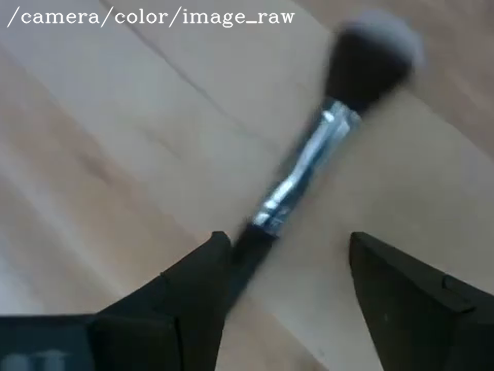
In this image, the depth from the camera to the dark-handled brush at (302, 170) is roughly 4.6 inches.
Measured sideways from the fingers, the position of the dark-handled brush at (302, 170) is 0.1 inches right.
